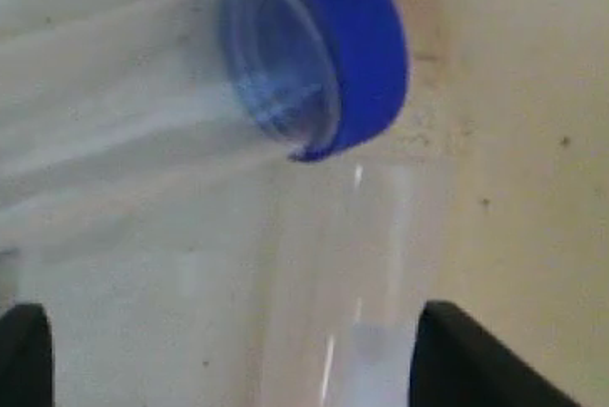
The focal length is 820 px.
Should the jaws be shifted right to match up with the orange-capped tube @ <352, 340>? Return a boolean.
True
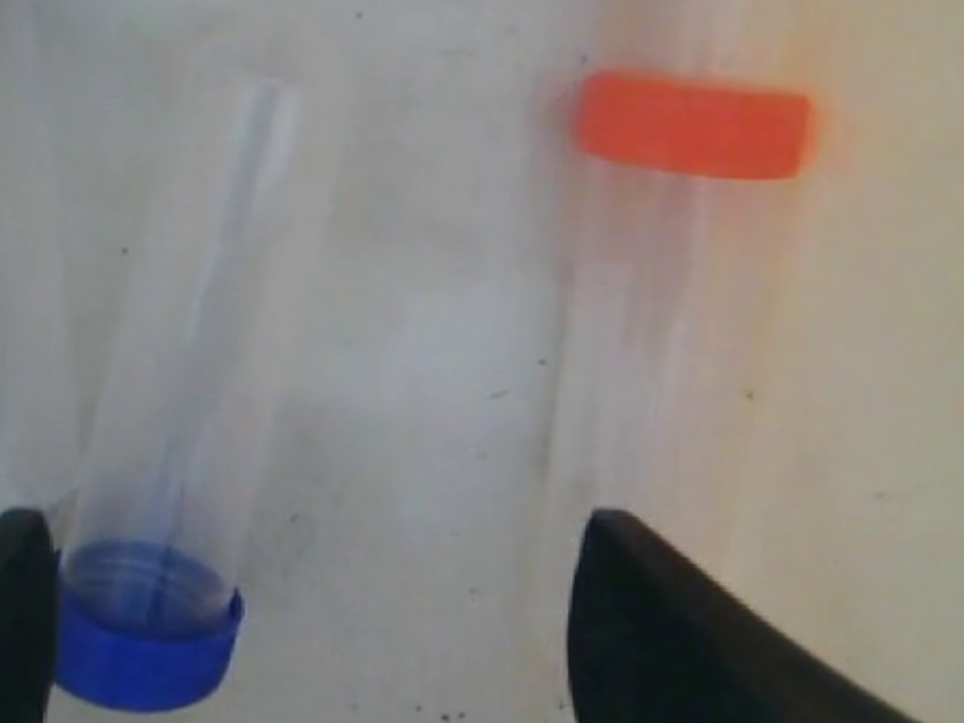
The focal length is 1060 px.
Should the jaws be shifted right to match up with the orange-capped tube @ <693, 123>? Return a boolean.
True
